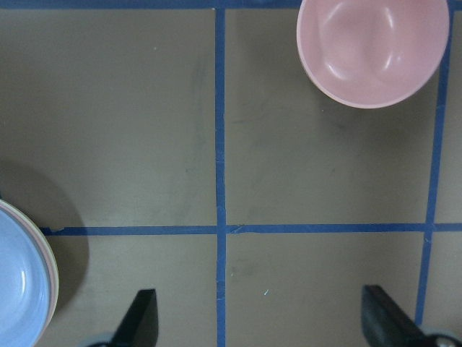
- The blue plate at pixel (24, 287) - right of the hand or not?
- no
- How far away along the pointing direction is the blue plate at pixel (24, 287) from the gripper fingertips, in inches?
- 8.1 in
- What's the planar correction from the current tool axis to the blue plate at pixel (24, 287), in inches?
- left by 9.7 in, then down by 3.7 in
